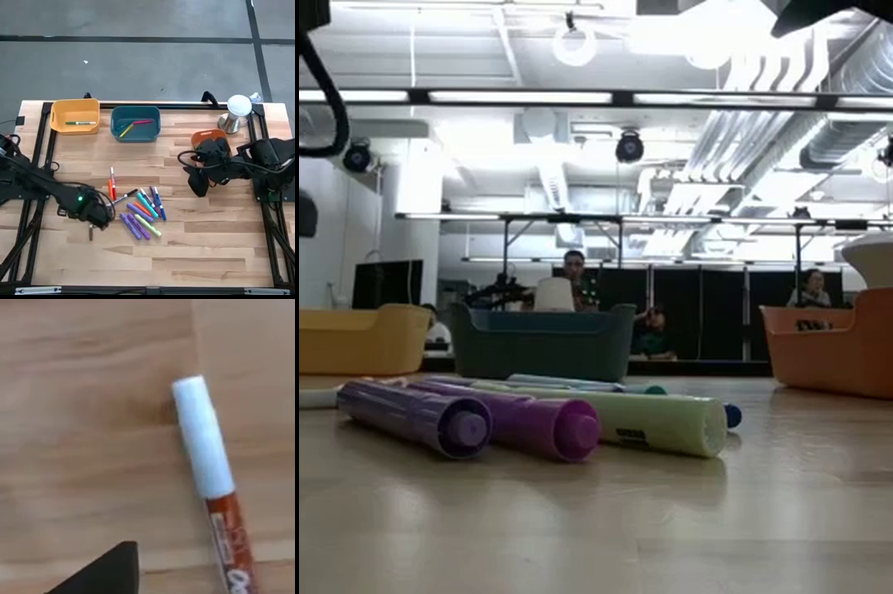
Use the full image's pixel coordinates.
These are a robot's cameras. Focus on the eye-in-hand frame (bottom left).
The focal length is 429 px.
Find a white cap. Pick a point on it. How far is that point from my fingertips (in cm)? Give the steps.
Where the fingertips would meet: pixel (229, 566), depth: about 11.0 cm
White cap: pixel (204, 442), depth: about 11.4 cm
Forward = object depth - fingertip depth = 11.4 - 11.0 = 0.4 cm
Right of the fingertips: about -0.6 cm
Down from the fingertips: about -3.2 cm
Distance = sqrt(forward^2 + right^2 + down^2) = sqrt(0.4^2 + (-0.6)^2 + (-3.2)^2) = 3.3 cm
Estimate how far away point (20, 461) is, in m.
0.13
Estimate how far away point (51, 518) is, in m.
0.13
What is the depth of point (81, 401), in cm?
11.9
